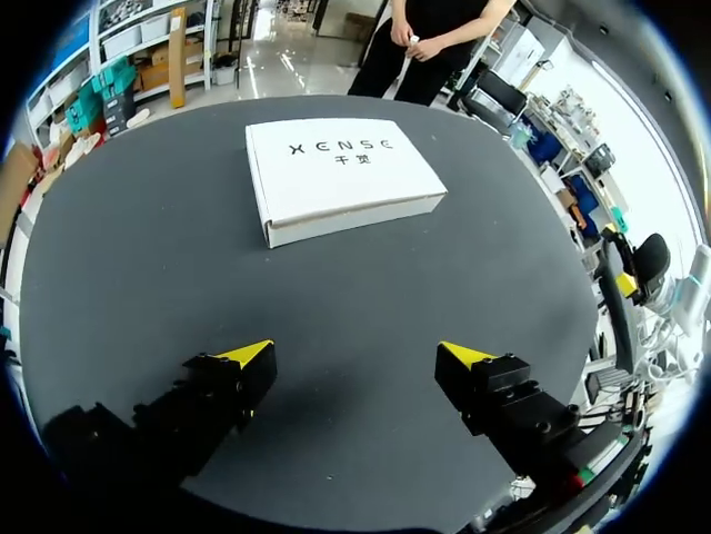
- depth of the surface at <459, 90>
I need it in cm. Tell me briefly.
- 255.1 centimetres.
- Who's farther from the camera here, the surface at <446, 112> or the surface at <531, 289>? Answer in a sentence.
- The surface at <446, 112>, it's more distant.
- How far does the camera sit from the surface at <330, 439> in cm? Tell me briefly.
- Estimated at 14.4 centimetres.
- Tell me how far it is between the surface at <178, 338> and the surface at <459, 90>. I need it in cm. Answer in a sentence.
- It's about 390.0 centimetres.
